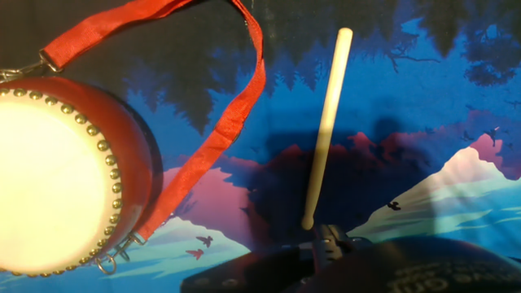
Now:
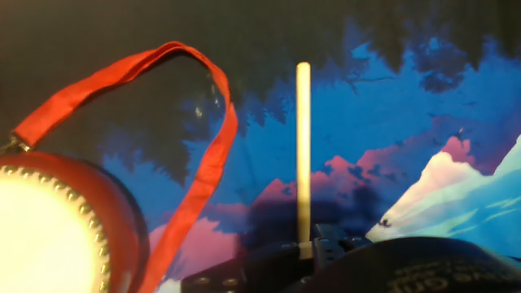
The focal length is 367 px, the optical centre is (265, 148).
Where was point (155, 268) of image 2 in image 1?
[165, 204]
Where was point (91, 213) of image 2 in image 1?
[108, 151]
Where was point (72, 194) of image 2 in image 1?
[91, 129]
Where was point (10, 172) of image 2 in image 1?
[34, 97]
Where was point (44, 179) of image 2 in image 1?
[66, 110]
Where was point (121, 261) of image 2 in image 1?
[133, 196]
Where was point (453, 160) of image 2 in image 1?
[480, 158]
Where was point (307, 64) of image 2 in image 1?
[350, 31]
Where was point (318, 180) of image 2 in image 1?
[337, 153]
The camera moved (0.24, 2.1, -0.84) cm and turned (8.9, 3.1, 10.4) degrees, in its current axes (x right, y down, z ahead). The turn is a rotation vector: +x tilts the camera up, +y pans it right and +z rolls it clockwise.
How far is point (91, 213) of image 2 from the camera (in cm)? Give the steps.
In image 1: (108, 151)
Lens distortion: small
With the camera's turn undone = (108, 151) rotated by (-8.9, -3.1, -10.4) degrees = (89, 241)
Shift in y = 241 - 213 = 28 px
Pixels from centre = 241 - 148 = 93 px
Depth = (focal length * move down - pixels from centre * move ahead) / shift = (367 * 2.1 - 93 * (-0.84)) / 28 = (770.7 - (-78.12)) / 28 = 848.82 / 28 = 30.3 cm
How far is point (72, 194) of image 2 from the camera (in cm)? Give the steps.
In image 1: (91, 129)
Lens distortion: small
With the camera's turn undone = (91, 129) rotated by (-8.9, -3.1, -10.4) degrees = (69, 221)
Shift in y = 221 - 194 = 27 px
Pixels from centre = 221 - 148 = 73 px
Depth = (focal length * move down - pixels from centre * move ahead) / shift = (367 * 2.1 - 73 * (-0.84)) / 27 = (770.7 - (-61.32)) / 27 = 832.02 / 27 = 30.8 cm
